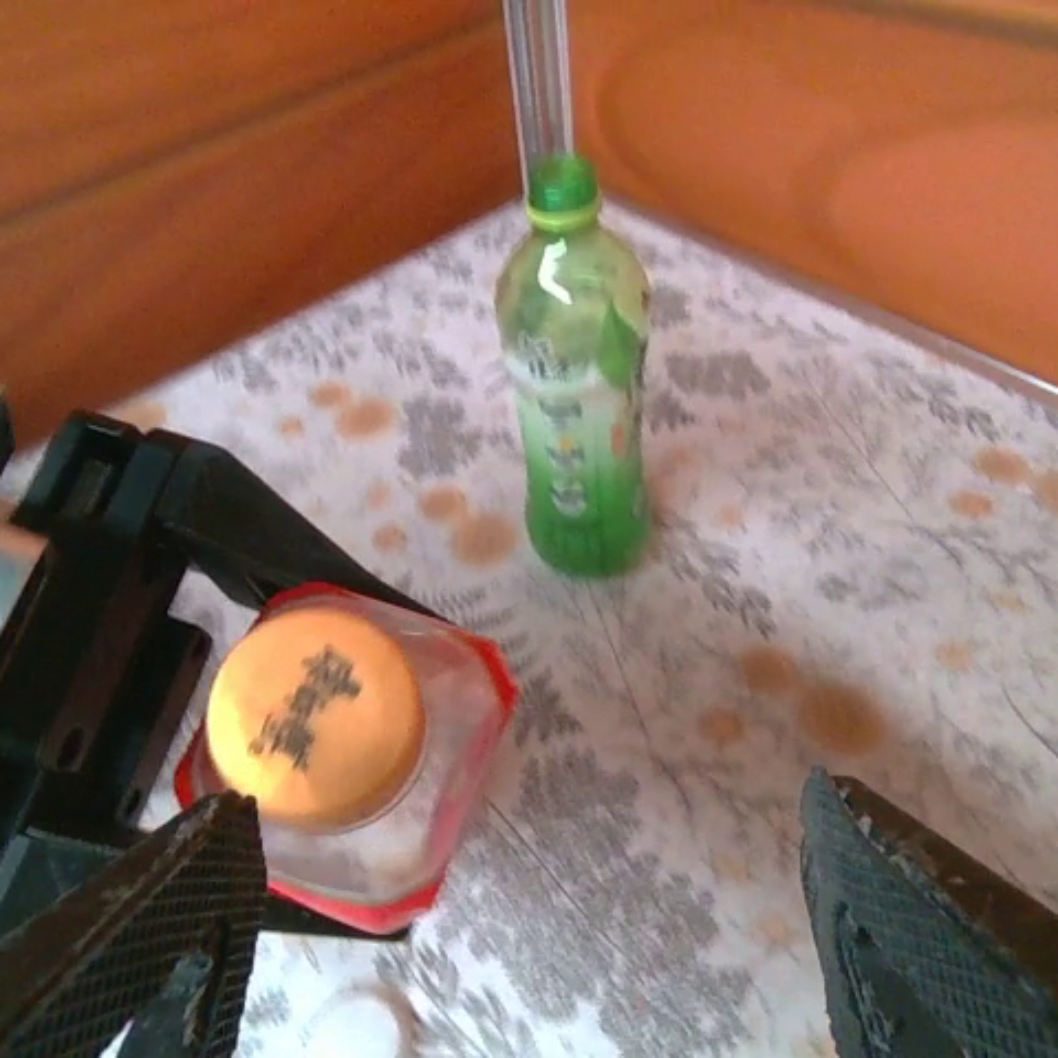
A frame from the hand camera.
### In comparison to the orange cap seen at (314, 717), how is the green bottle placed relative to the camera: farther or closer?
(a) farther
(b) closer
(a) farther

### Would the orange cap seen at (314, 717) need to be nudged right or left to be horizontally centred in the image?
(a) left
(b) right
(b) right

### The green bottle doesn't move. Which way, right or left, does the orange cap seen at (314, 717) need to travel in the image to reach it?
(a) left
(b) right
(b) right

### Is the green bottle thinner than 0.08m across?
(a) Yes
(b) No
(a) Yes

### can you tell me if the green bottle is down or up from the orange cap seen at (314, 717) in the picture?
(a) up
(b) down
(a) up

